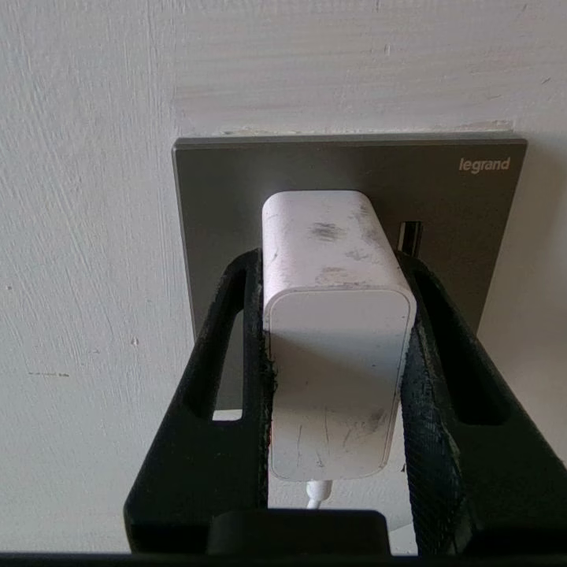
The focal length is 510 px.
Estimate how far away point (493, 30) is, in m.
0.116
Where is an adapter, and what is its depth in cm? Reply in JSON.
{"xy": [335, 330], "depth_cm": 10.0}
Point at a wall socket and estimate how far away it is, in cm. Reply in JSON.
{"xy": [350, 168], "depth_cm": 12.6}
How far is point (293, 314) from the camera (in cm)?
9.8
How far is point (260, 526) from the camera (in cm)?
6.0
